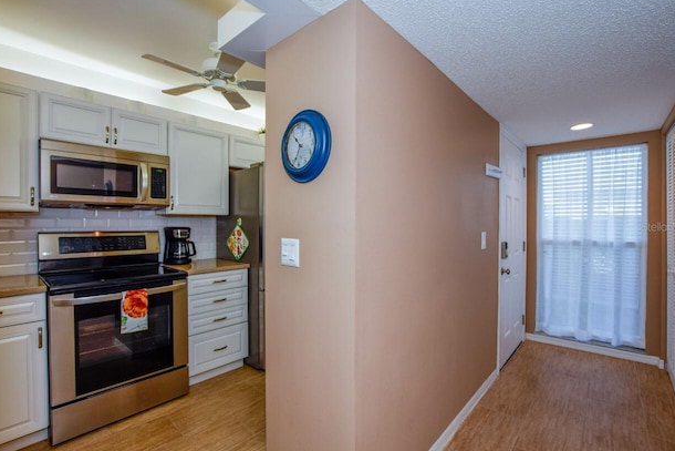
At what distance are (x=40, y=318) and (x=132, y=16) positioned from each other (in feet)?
6.02

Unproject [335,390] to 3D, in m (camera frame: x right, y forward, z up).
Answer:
(-0.01, 1.35, -0.67)

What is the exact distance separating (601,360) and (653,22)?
2.98m

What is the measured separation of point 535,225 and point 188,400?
367cm

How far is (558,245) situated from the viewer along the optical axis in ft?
11.5

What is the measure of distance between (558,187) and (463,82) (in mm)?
2185

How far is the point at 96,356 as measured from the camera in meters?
2.10

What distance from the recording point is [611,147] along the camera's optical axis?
3193 mm

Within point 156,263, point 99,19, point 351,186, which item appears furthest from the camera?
point 156,263

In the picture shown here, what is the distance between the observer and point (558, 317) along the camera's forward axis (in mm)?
3523

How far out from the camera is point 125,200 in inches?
100

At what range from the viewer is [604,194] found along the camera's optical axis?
324cm

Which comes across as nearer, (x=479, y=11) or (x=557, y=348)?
(x=479, y=11)

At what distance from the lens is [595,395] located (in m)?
2.53

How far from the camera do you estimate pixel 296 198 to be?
4.87ft

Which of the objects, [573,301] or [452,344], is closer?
[452,344]

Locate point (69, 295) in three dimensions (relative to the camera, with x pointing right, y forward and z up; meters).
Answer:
(-1.58, 1.98, -0.41)

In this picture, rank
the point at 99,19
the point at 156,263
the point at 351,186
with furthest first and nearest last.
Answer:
the point at 156,263, the point at 99,19, the point at 351,186

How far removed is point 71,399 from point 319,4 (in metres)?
2.52

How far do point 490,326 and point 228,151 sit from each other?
2778mm

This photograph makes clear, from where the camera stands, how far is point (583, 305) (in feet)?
11.1

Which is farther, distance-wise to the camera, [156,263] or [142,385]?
[156,263]

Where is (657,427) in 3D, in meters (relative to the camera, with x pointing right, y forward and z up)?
(2.06, 2.13, -1.29)
